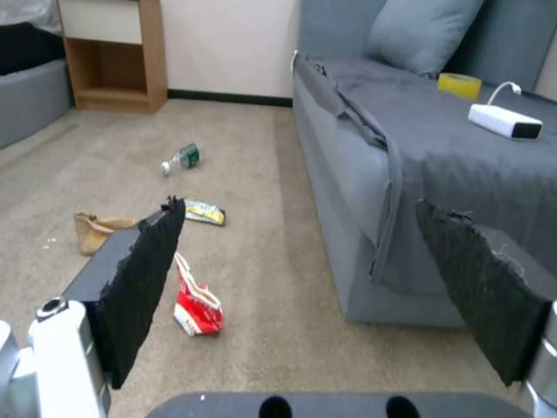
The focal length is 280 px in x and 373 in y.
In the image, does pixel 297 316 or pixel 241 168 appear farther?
pixel 241 168

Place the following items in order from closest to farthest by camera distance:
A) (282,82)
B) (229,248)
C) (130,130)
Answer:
1. (229,248)
2. (130,130)
3. (282,82)

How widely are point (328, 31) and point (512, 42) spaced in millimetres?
906

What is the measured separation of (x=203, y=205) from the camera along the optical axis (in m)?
0.893

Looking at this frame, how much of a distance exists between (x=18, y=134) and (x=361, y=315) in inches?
56.50

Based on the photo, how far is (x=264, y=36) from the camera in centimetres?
177.3

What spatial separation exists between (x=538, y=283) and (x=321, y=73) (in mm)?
958

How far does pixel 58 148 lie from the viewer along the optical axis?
115.2cm

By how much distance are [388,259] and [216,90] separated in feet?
5.425

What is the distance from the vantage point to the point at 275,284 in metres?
0.697

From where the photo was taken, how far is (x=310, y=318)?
0.631 m

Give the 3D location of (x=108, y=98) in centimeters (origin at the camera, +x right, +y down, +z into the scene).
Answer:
(-93.9, -45.5, 154.2)

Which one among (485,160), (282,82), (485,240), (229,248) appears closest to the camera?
(485,240)

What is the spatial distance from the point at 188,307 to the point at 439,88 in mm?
881

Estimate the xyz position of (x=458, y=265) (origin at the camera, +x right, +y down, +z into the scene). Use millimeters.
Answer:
(64, 15, 100)

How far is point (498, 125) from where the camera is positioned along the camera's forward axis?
592mm

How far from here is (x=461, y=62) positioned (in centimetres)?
115.4

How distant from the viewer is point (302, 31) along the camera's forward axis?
64.55 inches

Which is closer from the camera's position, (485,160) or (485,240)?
(485,240)

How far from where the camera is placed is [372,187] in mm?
465

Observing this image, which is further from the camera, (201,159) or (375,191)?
(201,159)

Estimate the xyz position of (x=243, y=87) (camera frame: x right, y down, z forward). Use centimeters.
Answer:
(-23.4, -60.6, 187.0)

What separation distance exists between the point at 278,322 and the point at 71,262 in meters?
0.521
